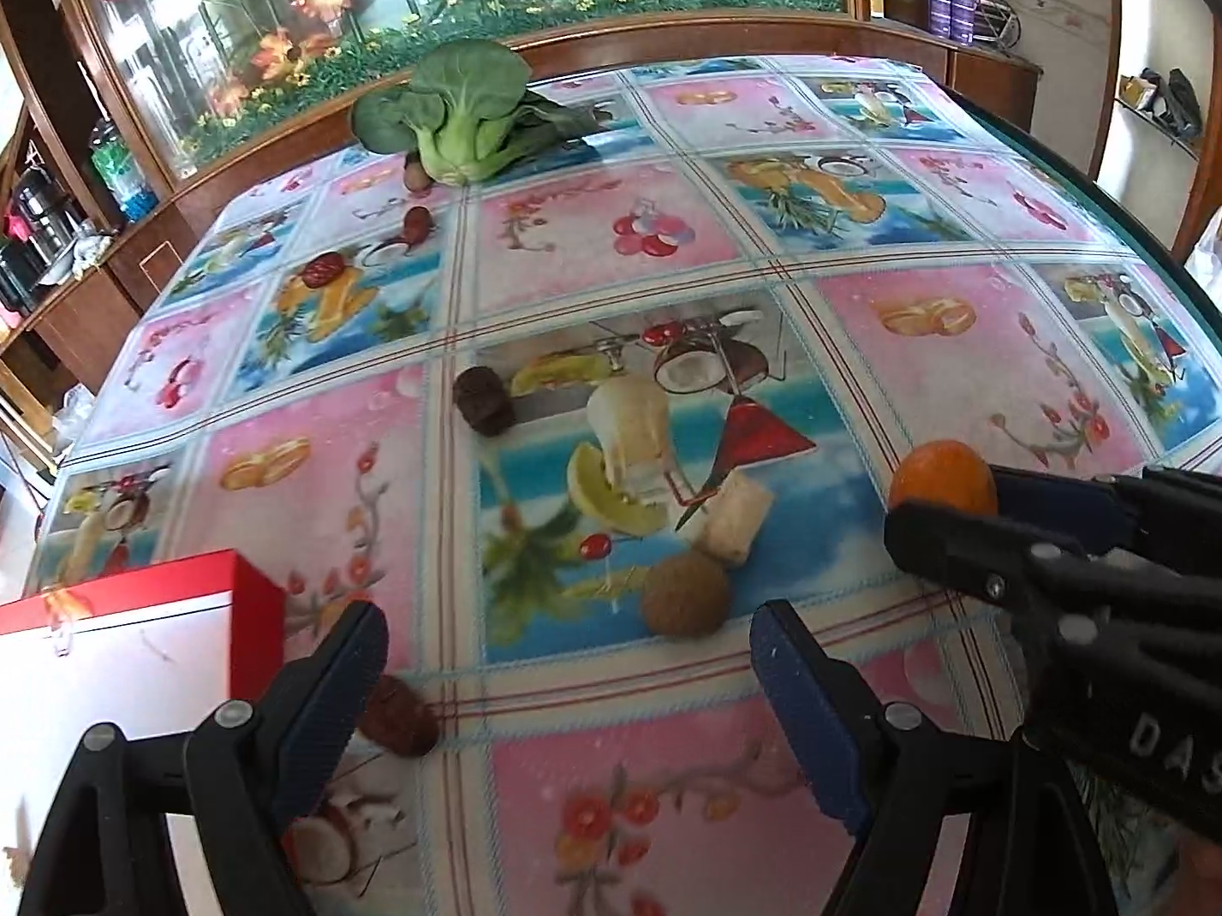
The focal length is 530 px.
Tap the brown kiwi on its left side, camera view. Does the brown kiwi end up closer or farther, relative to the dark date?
Farther.

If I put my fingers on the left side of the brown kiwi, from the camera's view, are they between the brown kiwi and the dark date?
Yes.

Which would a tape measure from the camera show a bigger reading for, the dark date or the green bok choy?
The green bok choy.

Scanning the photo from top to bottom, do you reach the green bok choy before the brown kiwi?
Yes.

